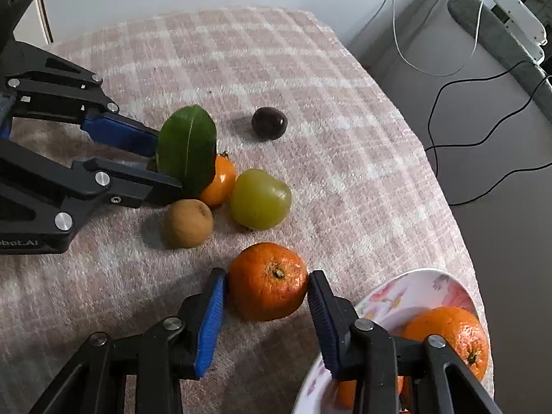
The small dark fruit located at (268, 121) is roughly 0.9 in across.
The real-world width of the green grape-like fruit located at (259, 204) is close to 1.2 in.
The distance between the lens and the green grape-like fruit located at (259, 204) is 5.1 in.
